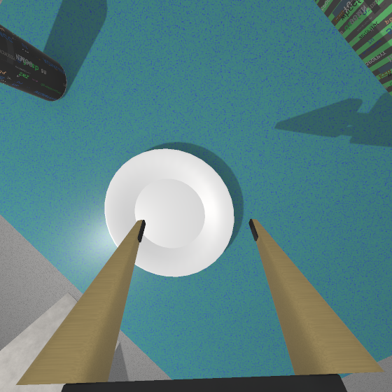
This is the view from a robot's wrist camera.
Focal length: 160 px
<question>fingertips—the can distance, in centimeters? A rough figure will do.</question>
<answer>31 centimetres.</answer>
